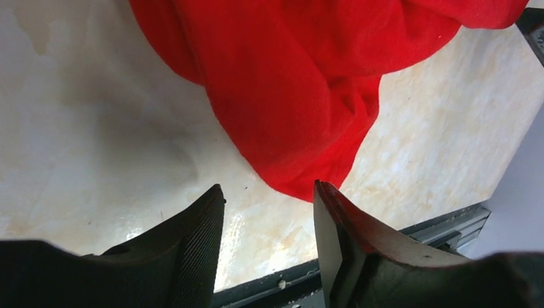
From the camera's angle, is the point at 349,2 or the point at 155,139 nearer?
the point at 349,2

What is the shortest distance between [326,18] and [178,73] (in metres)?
0.06

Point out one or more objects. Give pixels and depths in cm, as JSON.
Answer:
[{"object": "clothing", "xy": [322, 59], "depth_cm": 12.9}]

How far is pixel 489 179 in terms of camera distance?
0.60 metres

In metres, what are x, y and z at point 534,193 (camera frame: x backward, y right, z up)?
(-0.679, 0.564, -0.086)

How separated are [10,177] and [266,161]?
0.313 feet

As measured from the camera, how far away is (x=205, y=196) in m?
0.12

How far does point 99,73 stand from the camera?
11.1 cm

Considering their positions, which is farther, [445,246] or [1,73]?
[445,246]

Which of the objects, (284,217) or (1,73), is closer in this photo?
(1,73)

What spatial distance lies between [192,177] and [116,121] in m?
0.05

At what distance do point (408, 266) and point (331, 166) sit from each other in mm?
174

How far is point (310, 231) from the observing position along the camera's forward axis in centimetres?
25.1

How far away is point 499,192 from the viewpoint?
0.72m

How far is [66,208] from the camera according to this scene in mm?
123

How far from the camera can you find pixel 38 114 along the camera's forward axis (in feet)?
0.34

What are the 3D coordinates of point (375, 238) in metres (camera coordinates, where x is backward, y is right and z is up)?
(-0.082, 0.027, -0.022)

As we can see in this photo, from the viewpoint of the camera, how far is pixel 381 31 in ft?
0.44
